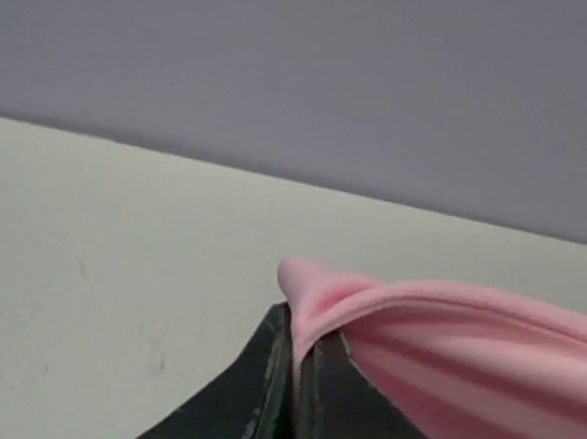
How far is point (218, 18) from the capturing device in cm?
70.7

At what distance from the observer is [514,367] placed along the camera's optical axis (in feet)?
0.511

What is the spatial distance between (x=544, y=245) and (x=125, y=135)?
20.39 inches

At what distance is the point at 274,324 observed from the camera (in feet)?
0.421

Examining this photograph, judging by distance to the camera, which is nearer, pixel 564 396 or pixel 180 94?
pixel 564 396

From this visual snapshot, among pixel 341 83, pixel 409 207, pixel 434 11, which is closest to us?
pixel 434 11

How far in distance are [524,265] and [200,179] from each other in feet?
1.285

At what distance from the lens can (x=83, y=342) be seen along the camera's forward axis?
63.1 centimetres

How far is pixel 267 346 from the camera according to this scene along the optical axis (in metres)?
0.116

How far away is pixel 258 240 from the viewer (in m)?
0.763

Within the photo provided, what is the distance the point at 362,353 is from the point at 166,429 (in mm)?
75

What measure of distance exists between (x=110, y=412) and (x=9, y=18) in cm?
41.0

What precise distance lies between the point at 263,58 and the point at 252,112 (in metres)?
0.069

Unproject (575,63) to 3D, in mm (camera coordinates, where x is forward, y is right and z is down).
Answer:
(703, 285, -157)

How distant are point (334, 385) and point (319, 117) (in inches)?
27.37

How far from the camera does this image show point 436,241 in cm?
82.1

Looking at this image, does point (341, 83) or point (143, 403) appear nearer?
point (143, 403)

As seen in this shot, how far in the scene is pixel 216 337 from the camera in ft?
2.174

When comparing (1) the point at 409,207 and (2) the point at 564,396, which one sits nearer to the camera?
(2) the point at 564,396

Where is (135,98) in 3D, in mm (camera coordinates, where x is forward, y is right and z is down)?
(782, -170, -131)

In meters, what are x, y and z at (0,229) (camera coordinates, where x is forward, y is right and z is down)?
(0.701, -0.283, 0.010)

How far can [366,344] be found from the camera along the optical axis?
5.98 inches

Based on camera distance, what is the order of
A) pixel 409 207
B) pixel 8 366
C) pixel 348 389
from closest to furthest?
pixel 348 389 → pixel 8 366 → pixel 409 207
